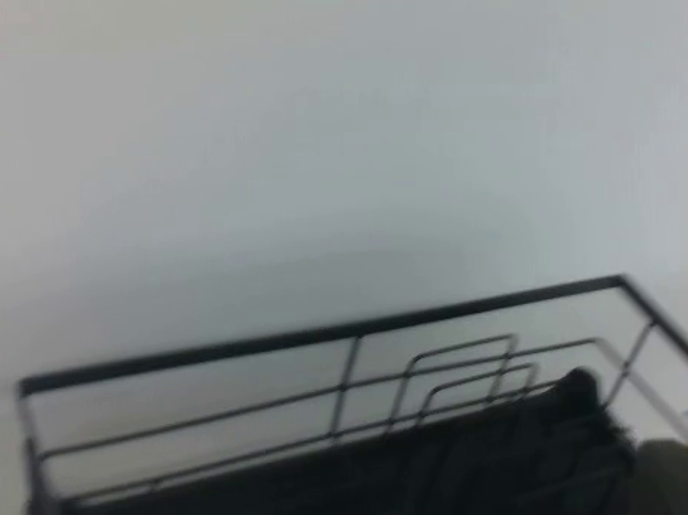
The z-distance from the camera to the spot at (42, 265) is 53.8 cm.
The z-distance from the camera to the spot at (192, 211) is 55.1 cm.
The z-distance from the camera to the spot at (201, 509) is 57.8 cm.
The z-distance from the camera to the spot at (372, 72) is 52.6 cm.
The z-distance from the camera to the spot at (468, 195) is 61.8 cm.
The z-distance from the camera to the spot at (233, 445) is 63.6 cm.
